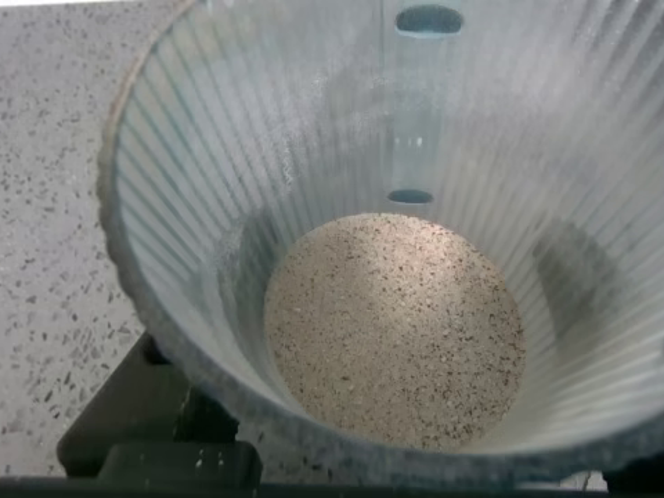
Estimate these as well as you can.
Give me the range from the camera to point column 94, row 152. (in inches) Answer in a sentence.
From the viewpoint of this photo, point column 94, row 152 is 8.3 in away.
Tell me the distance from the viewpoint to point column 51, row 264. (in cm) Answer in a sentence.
The camera sees point column 51, row 264 at a depth of 18.3 cm.
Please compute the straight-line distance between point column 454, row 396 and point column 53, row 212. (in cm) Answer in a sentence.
A straight line from point column 454, row 396 to point column 53, row 212 would be 17.8 cm long.
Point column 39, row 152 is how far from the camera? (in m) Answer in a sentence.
Seen from the camera, point column 39, row 152 lies at a depth of 0.214 m.
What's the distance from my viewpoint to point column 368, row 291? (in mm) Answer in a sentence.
Seen from the camera, point column 368, row 291 lies at a depth of 163 mm.
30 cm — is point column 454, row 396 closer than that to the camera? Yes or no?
yes
